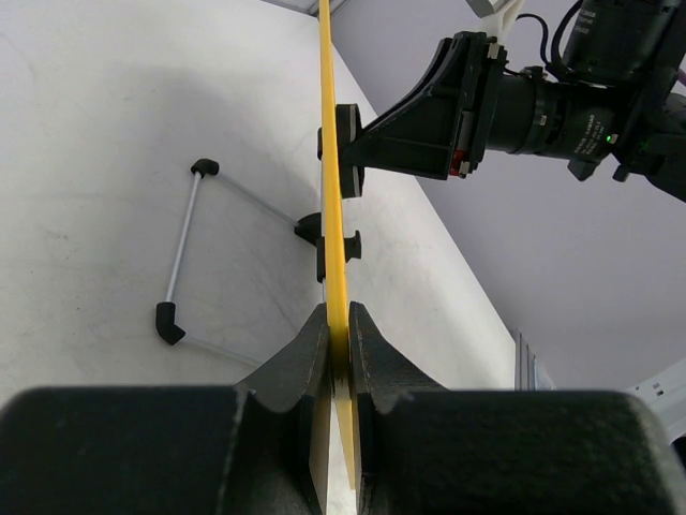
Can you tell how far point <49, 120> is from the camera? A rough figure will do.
About 24 cm.

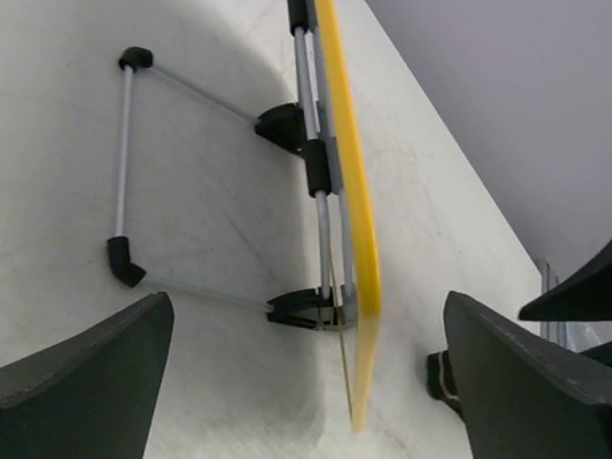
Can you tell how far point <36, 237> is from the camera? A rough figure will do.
About 23 cm.

